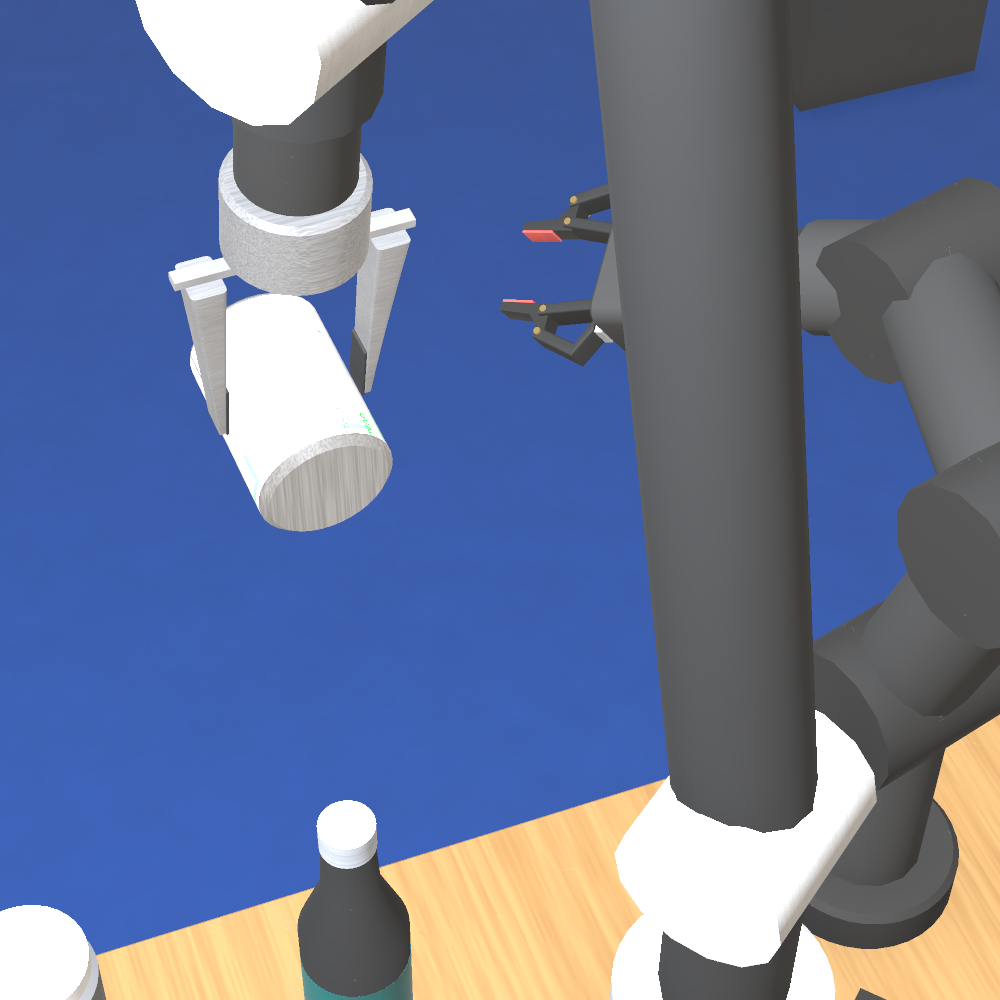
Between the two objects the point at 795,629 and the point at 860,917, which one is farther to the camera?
the point at 860,917

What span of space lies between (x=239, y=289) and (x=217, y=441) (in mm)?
264

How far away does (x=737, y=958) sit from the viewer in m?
1.19

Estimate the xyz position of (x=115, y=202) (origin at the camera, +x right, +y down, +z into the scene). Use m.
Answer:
(-0.498, -0.385, 2.971)

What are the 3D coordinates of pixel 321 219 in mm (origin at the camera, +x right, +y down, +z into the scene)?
(-82, -129, 1053)

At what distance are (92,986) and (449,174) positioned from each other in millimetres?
1940

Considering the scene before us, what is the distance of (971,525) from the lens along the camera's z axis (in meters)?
1.07

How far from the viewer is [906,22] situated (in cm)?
306.1

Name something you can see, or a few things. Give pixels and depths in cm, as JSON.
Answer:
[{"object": "can", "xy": [297, 416], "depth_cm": 115.9}]

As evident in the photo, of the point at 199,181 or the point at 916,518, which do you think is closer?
the point at 916,518

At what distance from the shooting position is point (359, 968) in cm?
120.3

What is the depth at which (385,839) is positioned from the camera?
2304 millimetres

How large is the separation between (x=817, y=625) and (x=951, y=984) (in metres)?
1.15

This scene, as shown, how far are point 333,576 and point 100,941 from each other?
20.07 inches

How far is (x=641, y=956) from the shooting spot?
133.2 centimetres

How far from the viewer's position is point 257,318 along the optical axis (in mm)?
1195

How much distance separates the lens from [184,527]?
2588 mm

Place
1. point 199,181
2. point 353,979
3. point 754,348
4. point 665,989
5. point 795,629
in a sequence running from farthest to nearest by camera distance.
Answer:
point 199,181 > point 665,989 > point 353,979 > point 795,629 > point 754,348
